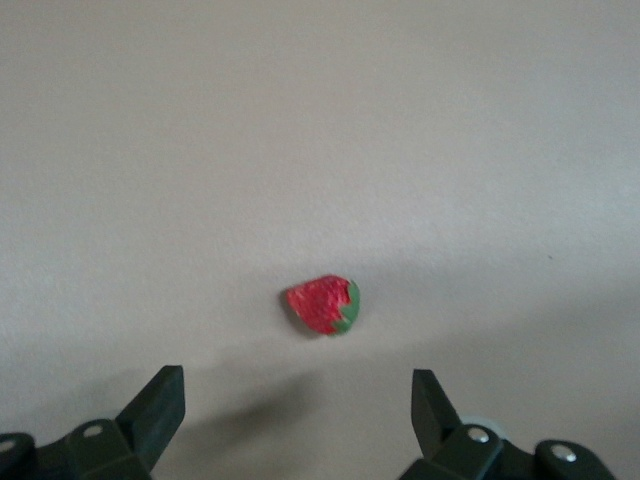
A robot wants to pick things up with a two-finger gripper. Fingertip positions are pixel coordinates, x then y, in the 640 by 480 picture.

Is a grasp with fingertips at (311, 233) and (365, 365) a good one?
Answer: Yes

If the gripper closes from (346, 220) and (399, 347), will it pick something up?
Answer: No

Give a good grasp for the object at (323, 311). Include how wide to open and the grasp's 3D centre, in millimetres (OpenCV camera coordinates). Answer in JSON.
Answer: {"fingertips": [[321, 356], [323, 257]], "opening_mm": 52, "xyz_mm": [0, 33, 206]}

